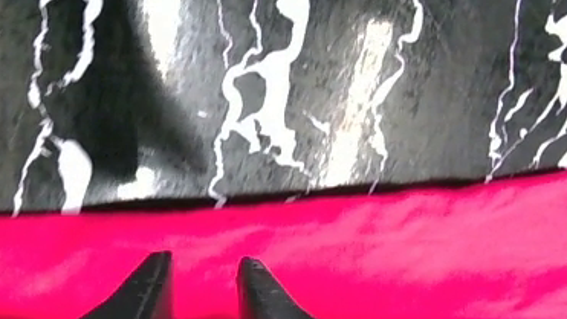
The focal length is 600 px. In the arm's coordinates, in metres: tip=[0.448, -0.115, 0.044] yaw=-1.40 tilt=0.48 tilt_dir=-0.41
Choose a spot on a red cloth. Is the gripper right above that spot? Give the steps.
Red cloth: pixel (563, 273)
Spot straight below the gripper: (178, 213)
Error right in the image ≈ 0.153 m
Error up in the image ≈ -0.046 m
Image right, in the arm's axes = (cos(yaw), sin(yaw)) = (cos(-1.40), sin(-1.40)) = (0.170, -0.985)
Image up, in the arm's axes = (-sin(yaw), cos(yaw)) = (0.985, 0.170)
Move = error right × image right + error up × image up = 0.153 × (0.170, -0.985) + (-0.046) × (0.985, 0.170) = (-0.019, -0.159) m
Target = tip + move = (0.448, -0.115) + (-0.019, -0.159) = (0.429, -0.274) m
Length of the move = √((-0.019)² + (-0.159)²) = 0.160 m
Lined up (within 0.02 m)? 0.160 ≥ 0.02, so no
